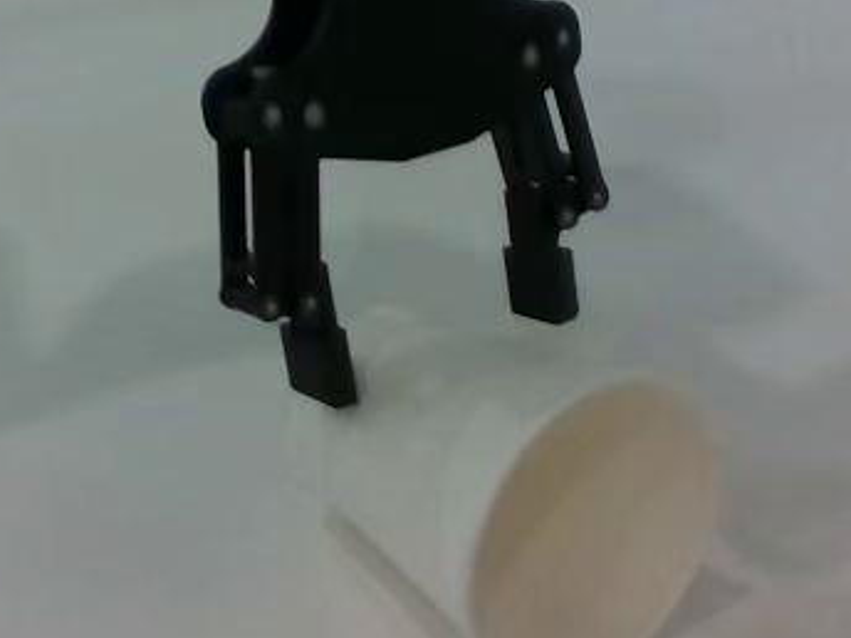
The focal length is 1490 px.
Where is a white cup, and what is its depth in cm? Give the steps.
Pixel: (466, 456)
Edge pixels: (363, 398), (678, 595)
Size in the image = sqrt((678 - 363)^2 + (595 - 398)^2) = 372 px
Real size: about 8.5 cm
Depth = focal length * real size / size in the image = 1490 * 8.5 / 372 = 34.0 cm
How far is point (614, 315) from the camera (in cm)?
46.6
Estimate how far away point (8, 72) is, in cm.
63.3
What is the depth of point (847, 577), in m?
0.37
